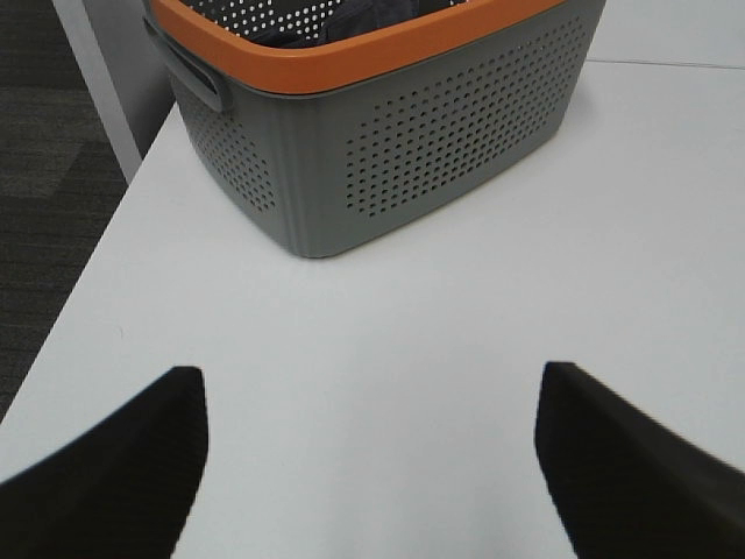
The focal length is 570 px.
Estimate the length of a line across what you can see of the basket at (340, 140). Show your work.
Physical size: about 34.9 cm
Edges: (187, 128), (557, 128)
Size in pixels = 557 - 187 = 370 px
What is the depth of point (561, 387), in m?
0.107
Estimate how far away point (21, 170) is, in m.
1.627
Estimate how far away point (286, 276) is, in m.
0.465
